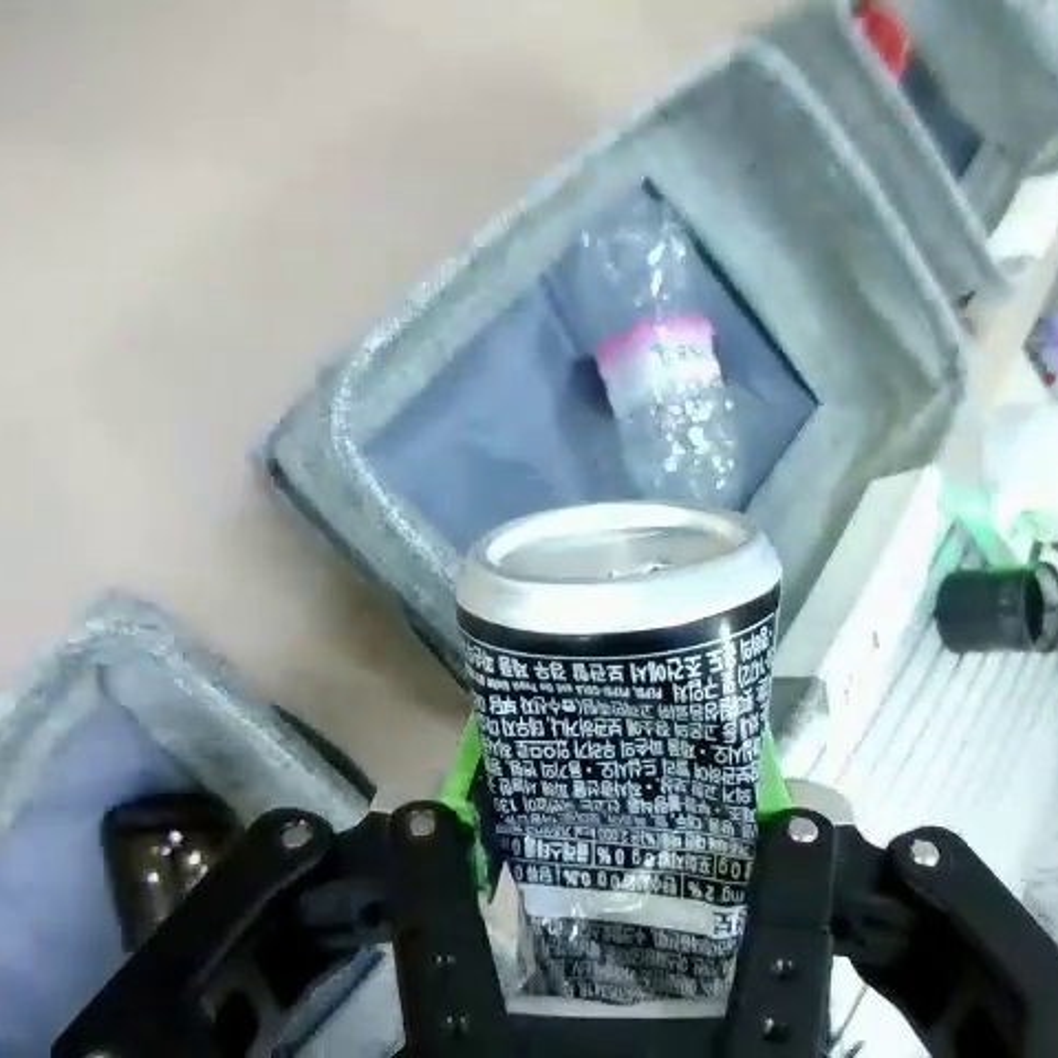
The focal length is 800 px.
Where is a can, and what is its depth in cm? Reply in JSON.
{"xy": [618, 622], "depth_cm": 10.5}
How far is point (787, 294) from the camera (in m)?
0.42
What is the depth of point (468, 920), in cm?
9.2
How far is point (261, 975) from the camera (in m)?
0.09
